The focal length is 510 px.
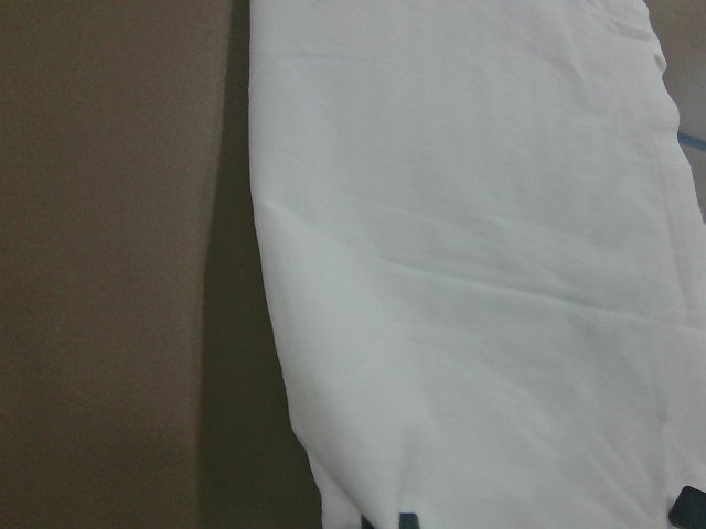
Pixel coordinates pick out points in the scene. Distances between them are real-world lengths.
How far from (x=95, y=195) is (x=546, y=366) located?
0.699 ft

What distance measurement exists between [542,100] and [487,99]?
4.9 centimetres

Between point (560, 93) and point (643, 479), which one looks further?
point (560, 93)

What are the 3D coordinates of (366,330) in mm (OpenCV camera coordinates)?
(5, 24, 199)

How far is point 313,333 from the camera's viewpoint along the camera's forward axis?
179 mm

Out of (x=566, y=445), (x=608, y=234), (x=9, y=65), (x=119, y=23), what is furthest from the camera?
(x=608, y=234)

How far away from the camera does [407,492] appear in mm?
186

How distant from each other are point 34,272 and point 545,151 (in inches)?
10.37

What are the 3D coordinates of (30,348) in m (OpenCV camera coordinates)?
(-0.096, 0.024, 0.152)

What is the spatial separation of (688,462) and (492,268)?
17.1cm

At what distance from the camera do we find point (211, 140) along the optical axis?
0.20 m

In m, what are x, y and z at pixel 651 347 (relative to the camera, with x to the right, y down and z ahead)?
(0.177, 0.048, 0.304)

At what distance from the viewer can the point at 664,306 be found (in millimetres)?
323

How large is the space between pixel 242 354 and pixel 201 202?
0.190 ft

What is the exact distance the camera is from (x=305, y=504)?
180 mm

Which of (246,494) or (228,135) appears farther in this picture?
(228,135)

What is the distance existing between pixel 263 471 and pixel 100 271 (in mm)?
86

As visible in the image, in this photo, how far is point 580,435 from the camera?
253 millimetres

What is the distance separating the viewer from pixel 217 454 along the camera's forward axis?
0.557 feet

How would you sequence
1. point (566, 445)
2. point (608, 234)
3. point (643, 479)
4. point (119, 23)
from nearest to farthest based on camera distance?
point (119, 23) → point (566, 445) → point (643, 479) → point (608, 234)

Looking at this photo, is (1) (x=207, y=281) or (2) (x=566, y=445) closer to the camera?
(1) (x=207, y=281)

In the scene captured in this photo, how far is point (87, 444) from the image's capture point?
6.01 inches

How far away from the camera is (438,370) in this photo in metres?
0.22
